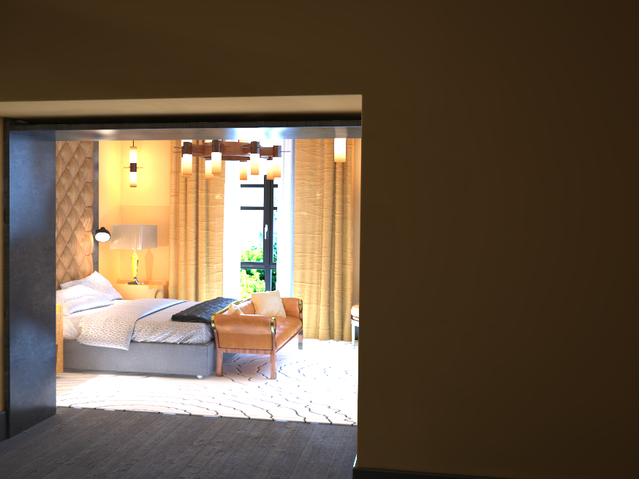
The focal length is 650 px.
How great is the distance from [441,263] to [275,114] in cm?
148

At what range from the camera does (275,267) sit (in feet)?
28.6

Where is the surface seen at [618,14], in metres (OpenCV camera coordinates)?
(1.49, -1.12, 3.25)

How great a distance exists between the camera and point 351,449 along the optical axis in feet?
14.2

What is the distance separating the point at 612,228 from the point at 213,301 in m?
4.74

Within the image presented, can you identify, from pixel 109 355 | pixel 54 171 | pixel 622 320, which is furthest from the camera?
pixel 109 355

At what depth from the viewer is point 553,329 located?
334cm

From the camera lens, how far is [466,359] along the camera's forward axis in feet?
11.2

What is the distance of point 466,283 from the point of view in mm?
3399

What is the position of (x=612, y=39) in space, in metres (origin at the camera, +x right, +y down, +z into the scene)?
(1.46, -1.00, 3.26)

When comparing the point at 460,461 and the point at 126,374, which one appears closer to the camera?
the point at 460,461

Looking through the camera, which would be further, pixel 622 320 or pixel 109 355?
pixel 109 355

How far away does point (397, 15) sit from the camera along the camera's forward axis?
341cm

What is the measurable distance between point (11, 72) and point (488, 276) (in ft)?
9.65

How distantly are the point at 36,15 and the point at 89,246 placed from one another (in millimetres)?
4405

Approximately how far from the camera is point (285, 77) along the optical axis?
3.51 metres

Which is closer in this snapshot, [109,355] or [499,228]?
[499,228]

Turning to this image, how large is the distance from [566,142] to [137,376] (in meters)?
4.53

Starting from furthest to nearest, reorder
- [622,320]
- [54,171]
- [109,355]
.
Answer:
1. [109,355]
2. [54,171]
3. [622,320]

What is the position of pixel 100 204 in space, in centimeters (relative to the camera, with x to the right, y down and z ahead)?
(-279, -45, 822)

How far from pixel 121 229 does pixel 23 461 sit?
434 centimetres

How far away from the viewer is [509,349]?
3376 millimetres

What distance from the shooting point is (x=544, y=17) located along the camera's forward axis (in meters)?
3.30
